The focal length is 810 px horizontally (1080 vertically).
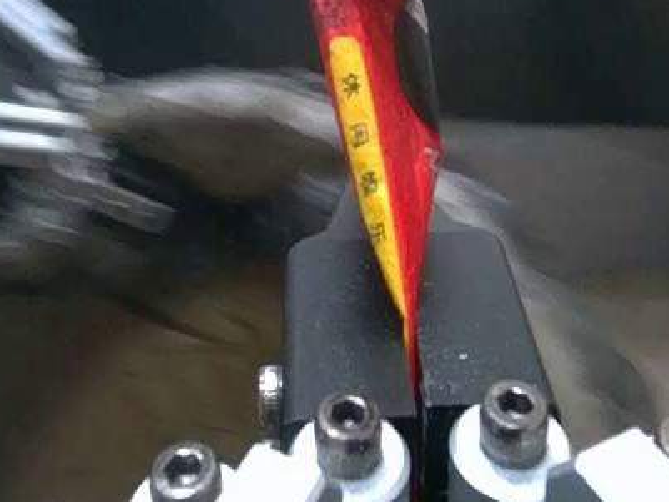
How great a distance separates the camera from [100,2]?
629 mm

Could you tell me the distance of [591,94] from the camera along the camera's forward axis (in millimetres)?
805

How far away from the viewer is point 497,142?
0.82 metres

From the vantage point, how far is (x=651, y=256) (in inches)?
38.07

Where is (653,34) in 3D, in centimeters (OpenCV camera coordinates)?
(30.2, -15.5, 77.1)

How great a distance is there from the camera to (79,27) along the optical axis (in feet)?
2.09

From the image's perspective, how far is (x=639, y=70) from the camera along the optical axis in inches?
31.39

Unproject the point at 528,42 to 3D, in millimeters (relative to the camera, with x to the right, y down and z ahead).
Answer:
(180, -146, 755)

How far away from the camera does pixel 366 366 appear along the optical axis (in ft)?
0.36

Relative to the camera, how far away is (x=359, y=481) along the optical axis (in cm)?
9.9

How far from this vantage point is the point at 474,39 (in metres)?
0.74
